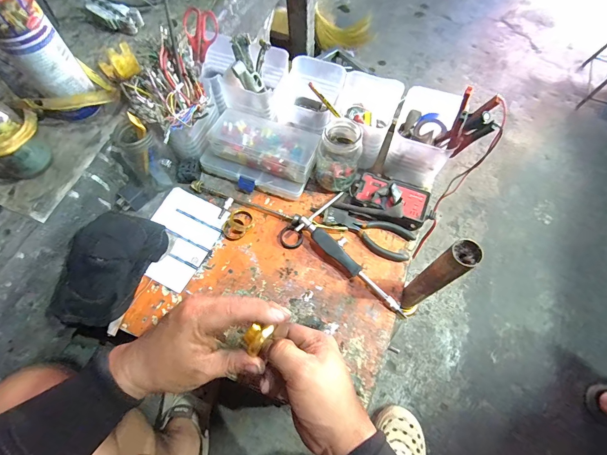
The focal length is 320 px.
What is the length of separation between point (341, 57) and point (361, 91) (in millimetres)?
649

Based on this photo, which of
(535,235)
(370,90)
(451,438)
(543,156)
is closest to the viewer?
(370,90)

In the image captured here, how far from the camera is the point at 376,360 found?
0.403 m

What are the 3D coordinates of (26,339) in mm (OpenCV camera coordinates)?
(-364, 148, 398)

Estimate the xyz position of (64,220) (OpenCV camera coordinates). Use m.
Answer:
(-0.320, -0.009, 0.412)

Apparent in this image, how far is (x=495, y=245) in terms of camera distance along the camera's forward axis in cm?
98.8

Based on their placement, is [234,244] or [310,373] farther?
[234,244]

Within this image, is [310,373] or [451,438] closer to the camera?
[310,373]

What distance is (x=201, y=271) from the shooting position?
447mm

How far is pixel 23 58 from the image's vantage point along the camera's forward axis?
0.373m

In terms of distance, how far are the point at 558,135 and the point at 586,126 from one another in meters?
0.134

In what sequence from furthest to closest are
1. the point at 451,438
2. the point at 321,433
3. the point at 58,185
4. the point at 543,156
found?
the point at 543,156 > the point at 451,438 > the point at 58,185 > the point at 321,433

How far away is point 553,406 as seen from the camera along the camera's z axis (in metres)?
0.816

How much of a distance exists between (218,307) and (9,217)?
1.011 ft

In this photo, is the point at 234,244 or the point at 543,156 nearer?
the point at 234,244

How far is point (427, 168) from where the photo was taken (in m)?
0.475

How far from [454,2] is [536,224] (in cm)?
114.3

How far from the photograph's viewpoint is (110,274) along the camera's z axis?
0.407 metres

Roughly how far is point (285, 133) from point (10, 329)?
1.465 feet

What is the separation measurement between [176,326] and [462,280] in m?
0.854

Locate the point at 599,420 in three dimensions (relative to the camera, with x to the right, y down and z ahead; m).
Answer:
(0.722, 0.474, 0.787)

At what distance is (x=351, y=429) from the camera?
27.3cm

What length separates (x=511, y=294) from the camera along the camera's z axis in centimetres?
92.9
